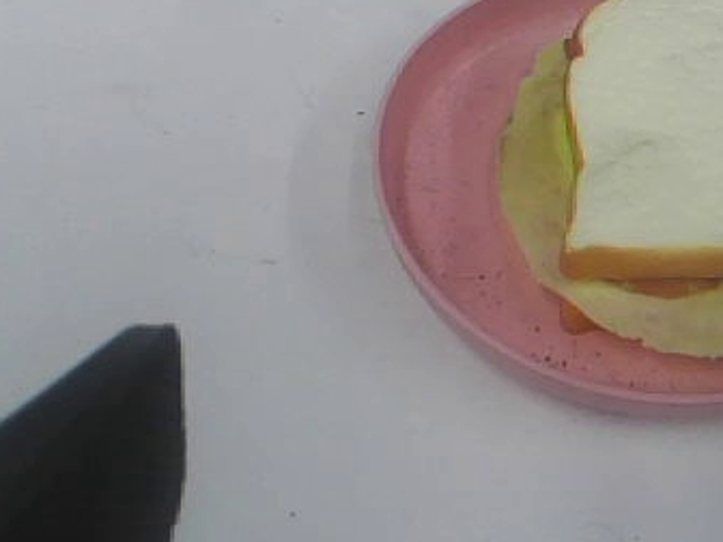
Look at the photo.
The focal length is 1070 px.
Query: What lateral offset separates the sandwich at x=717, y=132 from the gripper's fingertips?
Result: right: 0.088 meters
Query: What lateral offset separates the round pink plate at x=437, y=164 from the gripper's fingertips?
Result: left: 0.015 meters
